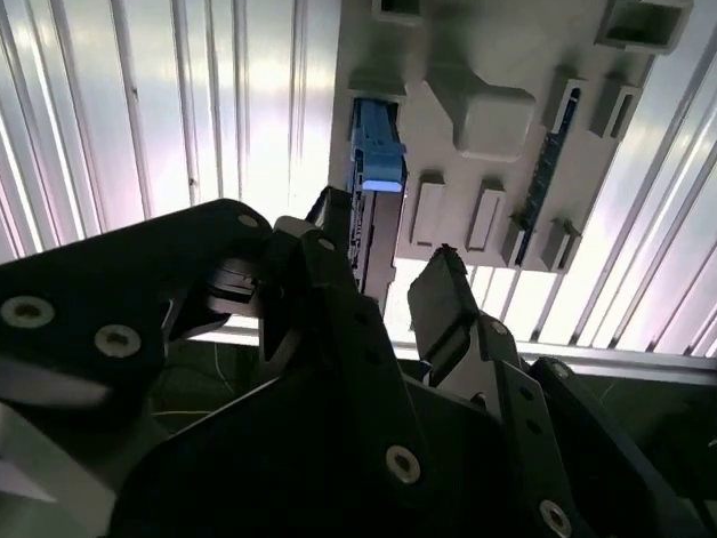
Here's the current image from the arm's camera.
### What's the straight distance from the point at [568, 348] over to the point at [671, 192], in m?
0.173m.

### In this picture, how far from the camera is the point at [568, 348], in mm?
449mm.

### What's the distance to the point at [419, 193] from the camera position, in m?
0.352m.

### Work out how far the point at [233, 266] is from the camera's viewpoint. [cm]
10.1cm.

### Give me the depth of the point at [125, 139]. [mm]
345mm.

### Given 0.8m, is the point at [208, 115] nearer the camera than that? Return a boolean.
True

